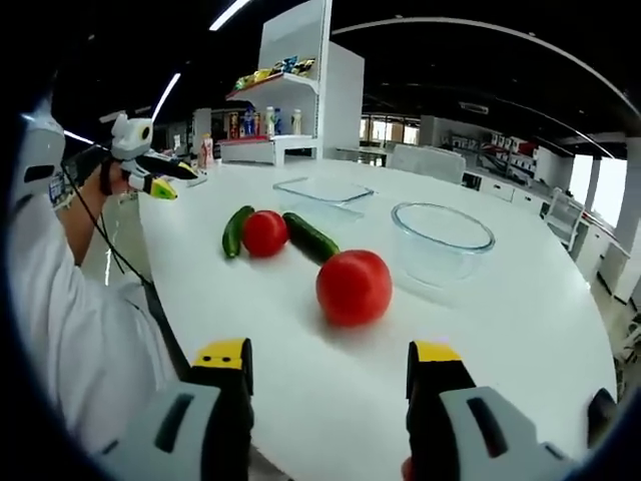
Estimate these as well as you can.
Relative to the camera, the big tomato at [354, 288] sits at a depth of 17 centimeters.
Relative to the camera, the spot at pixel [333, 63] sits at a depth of 229 centimeters.
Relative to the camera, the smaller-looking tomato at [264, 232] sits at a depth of 28 centimeters.
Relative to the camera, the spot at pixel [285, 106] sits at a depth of 122 centimeters.
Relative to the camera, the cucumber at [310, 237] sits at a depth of 31 centimeters.
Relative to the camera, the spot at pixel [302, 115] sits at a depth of 120 centimeters.
